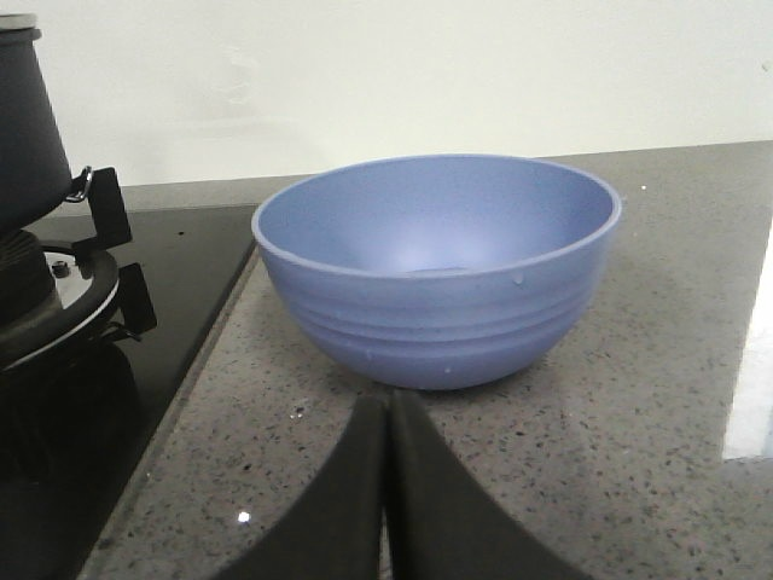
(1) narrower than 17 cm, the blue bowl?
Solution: Yes.
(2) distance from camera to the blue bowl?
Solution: 33 cm.
